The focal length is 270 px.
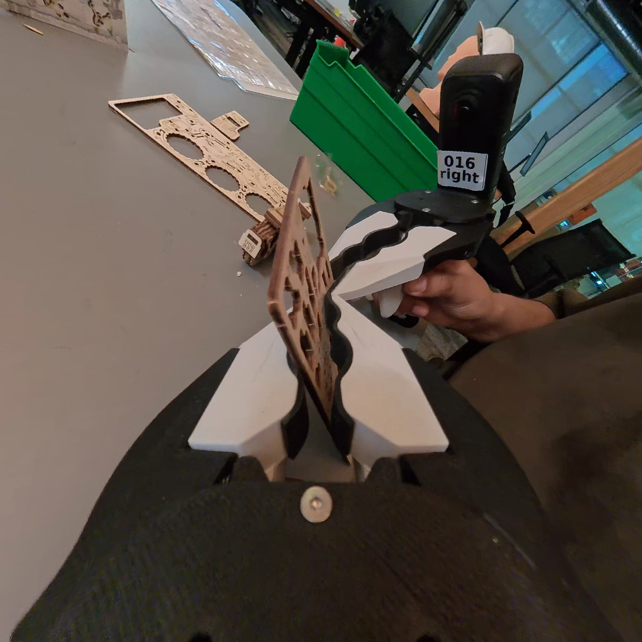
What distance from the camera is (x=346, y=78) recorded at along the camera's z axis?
0.380 m

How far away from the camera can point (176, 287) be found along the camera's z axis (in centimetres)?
17.9

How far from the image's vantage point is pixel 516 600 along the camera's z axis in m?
0.040

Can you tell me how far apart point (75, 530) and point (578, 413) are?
0.312m

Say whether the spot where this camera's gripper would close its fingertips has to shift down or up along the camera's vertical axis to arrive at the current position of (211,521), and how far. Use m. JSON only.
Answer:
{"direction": "down", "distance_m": 0.050}

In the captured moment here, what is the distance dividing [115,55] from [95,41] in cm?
1.6

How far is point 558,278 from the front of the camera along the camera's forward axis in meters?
1.819

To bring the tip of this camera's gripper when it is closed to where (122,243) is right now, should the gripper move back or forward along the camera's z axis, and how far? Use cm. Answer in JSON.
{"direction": "forward", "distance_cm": 2.0}

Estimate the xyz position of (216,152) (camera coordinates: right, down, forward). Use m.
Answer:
(-0.107, -0.172, 0.275)

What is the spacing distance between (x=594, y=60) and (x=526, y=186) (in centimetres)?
203.3

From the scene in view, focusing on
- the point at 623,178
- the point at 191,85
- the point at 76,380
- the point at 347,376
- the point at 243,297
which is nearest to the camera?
the point at 347,376

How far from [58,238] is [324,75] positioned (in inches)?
16.27

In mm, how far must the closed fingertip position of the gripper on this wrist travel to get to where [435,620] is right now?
129

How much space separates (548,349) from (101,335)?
36.4 cm

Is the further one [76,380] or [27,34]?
[27,34]

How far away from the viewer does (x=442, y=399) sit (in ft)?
0.249

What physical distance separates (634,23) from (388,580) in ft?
22.545

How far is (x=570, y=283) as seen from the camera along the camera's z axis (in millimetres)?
3408

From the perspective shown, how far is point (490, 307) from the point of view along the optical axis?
26.5cm

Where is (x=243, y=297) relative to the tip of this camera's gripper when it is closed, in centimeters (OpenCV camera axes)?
(-6.0, -0.4, 5.5)

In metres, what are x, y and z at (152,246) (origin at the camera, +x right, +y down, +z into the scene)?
(-0.115, -0.051, 0.184)

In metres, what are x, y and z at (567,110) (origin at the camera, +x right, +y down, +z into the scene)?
(4.441, -3.790, 4.858)

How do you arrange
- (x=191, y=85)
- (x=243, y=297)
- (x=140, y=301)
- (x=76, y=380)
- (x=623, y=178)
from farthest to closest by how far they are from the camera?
(x=623, y=178)
(x=191, y=85)
(x=243, y=297)
(x=140, y=301)
(x=76, y=380)

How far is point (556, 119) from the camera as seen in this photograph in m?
4.963

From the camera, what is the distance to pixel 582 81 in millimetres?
4623

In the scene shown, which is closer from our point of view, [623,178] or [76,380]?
[76,380]

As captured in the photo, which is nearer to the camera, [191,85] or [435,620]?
[435,620]
